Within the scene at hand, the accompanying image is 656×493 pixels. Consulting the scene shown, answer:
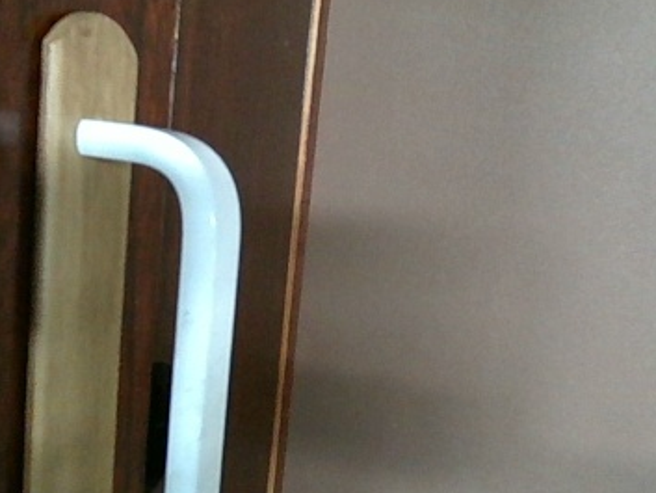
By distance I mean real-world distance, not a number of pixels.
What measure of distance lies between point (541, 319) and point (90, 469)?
0.176 metres

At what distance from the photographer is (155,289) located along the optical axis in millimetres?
182

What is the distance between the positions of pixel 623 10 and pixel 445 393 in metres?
0.160

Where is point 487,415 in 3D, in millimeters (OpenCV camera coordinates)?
(64, 68, 283)

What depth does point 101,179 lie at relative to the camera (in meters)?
0.155

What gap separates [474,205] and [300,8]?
9.9 centimetres

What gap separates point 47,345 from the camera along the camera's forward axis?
147 millimetres

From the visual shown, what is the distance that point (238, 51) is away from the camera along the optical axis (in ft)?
0.725

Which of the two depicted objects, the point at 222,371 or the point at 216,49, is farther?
the point at 216,49

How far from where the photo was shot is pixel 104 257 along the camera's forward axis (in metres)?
0.161

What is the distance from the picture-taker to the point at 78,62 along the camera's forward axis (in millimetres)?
145

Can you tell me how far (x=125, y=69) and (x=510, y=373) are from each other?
188mm

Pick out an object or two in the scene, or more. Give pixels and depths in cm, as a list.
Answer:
- drawer [54, 185]: 14.3 cm

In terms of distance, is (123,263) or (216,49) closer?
(123,263)

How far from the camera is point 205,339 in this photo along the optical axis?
143mm

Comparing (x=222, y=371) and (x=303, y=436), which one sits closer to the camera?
(x=222, y=371)

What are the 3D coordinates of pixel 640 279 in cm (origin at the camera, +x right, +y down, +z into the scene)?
(11.7, 1.3, 26.1)

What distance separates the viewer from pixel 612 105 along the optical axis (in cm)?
25.9
